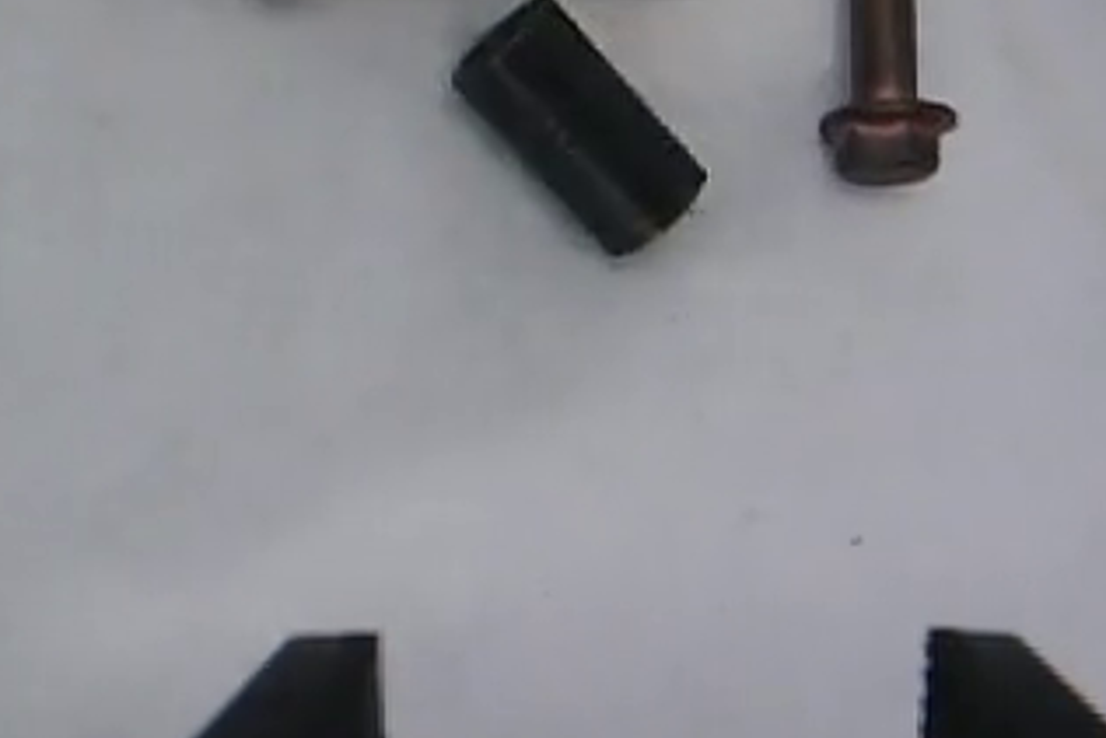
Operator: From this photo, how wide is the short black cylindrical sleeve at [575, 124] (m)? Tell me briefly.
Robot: 0.018 m
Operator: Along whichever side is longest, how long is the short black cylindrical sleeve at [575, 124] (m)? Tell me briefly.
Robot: close to 0.036 m
